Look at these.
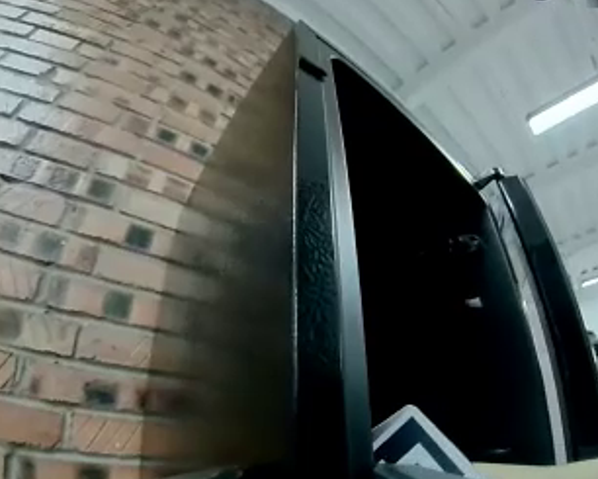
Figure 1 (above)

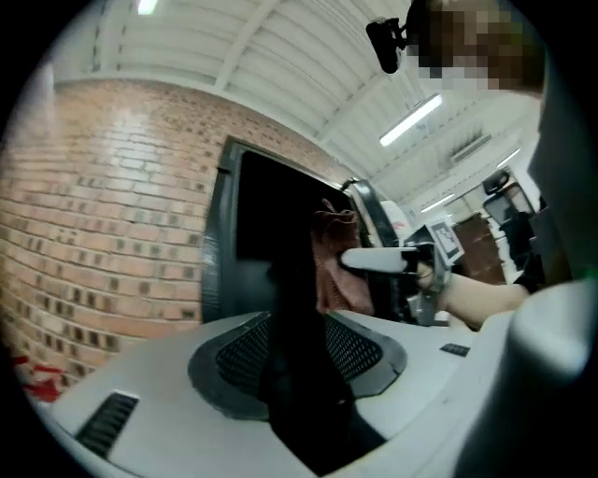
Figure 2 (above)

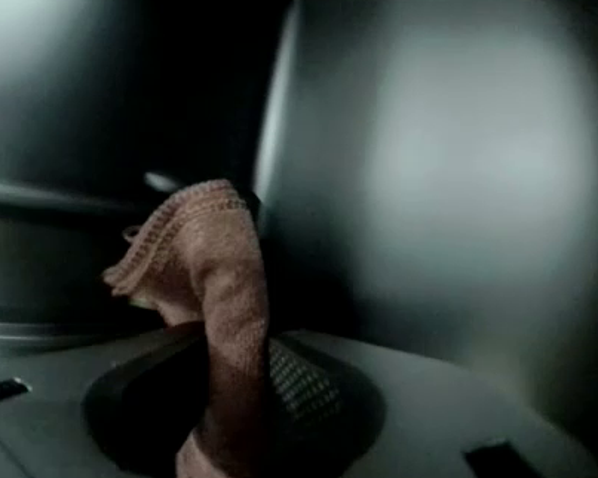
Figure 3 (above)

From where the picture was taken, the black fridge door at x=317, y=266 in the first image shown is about 114 mm away.
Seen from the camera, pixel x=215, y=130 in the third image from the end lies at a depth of 663 mm.
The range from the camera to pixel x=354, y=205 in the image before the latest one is 385 mm.
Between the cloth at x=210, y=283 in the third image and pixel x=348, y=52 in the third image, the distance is 163 mm.
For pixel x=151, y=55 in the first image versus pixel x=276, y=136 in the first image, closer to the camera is pixel x=276, y=136 in the first image.
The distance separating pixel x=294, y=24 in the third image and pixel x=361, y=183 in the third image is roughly 151 mm.
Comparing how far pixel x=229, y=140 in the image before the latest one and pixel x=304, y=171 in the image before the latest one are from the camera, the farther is pixel x=304, y=171 in the image before the latest one.
